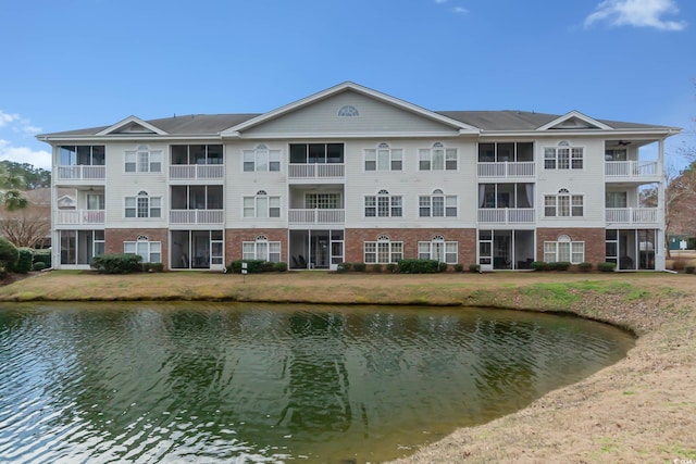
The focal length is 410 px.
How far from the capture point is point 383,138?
27.7 meters

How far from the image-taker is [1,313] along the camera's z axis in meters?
18.6

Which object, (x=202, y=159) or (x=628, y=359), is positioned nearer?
(x=628, y=359)

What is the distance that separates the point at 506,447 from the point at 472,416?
258 cm

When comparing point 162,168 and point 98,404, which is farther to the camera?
point 162,168

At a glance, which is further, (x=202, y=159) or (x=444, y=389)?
(x=202, y=159)

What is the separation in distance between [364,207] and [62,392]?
69.0ft

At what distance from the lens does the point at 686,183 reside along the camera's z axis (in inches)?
1499

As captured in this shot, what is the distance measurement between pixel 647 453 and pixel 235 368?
29.7 ft

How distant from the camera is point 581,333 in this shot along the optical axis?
14695 mm

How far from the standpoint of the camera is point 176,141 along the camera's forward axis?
28656mm

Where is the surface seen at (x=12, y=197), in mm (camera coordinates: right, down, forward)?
(-24012, -2491, 29250)

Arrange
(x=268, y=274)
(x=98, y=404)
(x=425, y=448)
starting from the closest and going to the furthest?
(x=425, y=448)
(x=98, y=404)
(x=268, y=274)

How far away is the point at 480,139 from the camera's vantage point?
91.4 ft

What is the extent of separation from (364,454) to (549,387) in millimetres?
5164

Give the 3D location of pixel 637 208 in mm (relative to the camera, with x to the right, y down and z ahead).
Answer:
(19513, -1611, 27516)

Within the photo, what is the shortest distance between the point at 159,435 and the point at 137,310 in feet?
44.1

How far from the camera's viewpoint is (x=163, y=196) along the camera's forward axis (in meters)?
29.0

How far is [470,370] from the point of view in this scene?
10680 mm

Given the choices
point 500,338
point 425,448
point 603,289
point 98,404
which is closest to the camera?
point 425,448

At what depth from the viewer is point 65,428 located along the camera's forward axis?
25.1 ft

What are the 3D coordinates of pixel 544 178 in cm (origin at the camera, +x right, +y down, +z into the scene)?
(1333, -362, 2775)

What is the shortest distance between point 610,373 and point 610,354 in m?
2.88
